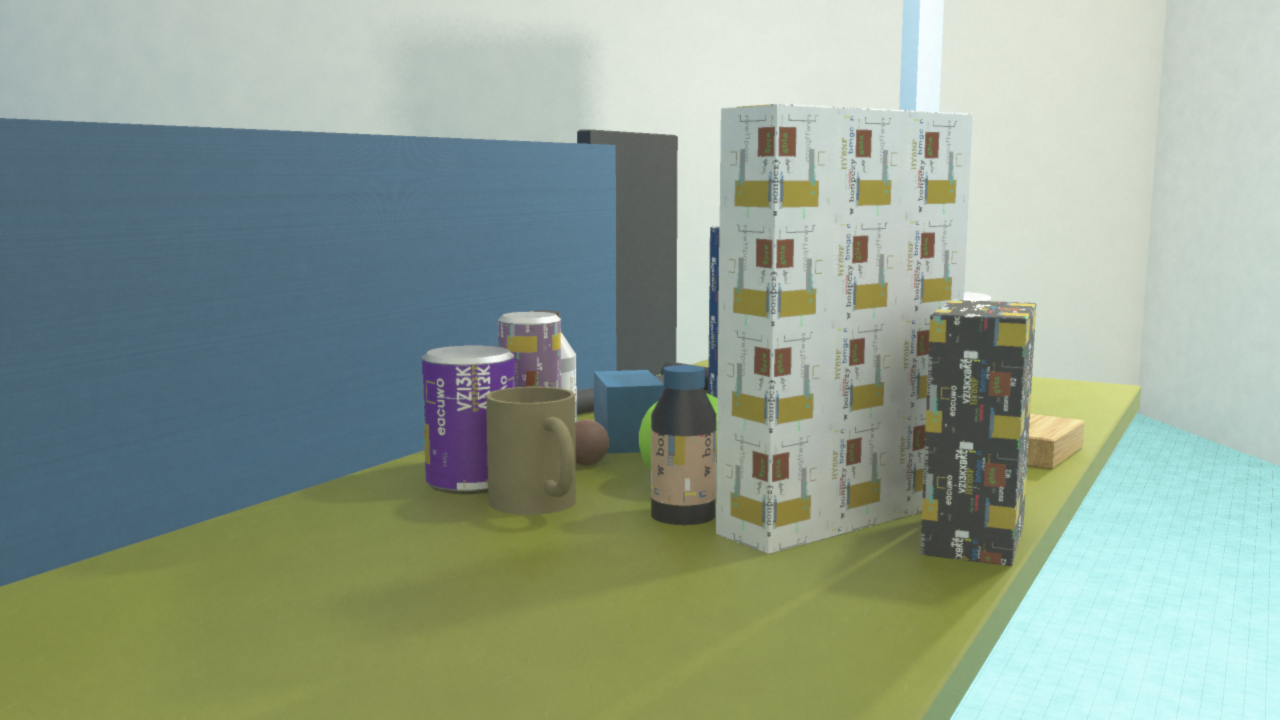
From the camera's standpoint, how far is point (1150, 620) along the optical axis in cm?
261.7

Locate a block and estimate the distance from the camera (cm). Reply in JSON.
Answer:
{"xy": [624, 405], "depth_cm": 102.7}

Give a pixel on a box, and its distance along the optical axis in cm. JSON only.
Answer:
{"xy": [831, 312], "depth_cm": 76.4}

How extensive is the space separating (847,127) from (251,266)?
629 mm

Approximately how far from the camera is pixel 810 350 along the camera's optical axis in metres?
0.76

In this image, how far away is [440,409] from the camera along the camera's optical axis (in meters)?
0.89

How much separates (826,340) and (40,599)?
1.699ft

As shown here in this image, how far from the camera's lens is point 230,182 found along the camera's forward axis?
107.2cm

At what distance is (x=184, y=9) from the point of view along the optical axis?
13.623 ft

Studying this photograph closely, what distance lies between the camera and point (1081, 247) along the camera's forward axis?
474.0cm

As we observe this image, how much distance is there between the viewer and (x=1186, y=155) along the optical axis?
4503 mm

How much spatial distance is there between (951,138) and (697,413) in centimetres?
27.0

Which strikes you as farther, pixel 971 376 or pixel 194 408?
pixel 194 408

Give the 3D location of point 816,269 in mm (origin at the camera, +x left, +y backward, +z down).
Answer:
(-117, -750, -60)

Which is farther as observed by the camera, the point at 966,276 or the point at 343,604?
the point at 966,276

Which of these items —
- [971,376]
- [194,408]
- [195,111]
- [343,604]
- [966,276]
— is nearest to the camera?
[343,604]

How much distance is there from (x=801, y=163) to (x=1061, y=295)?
4.37 metres

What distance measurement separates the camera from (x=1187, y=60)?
448.4 cm

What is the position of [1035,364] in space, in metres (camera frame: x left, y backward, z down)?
(-1.680, -4.799, 0.019)
